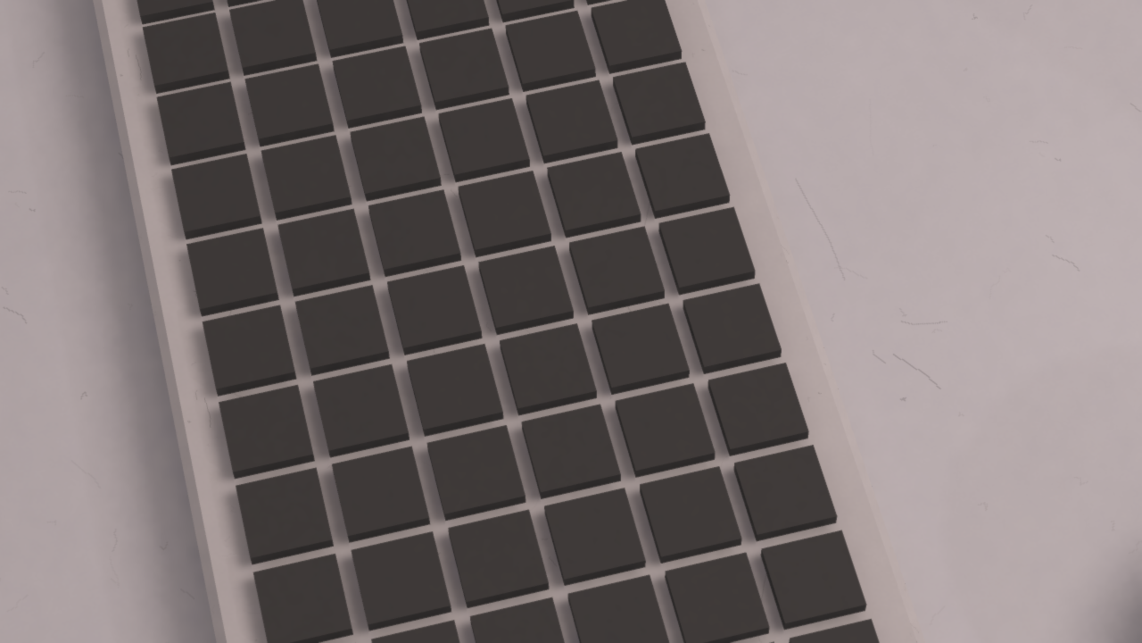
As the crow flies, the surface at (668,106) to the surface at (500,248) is 4.9 cm.
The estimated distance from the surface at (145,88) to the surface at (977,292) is 18.2 cm.
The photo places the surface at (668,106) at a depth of 54.5 cm.
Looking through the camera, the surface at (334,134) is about 54.6 cm away.
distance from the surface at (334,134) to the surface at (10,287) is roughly 7.5 cm
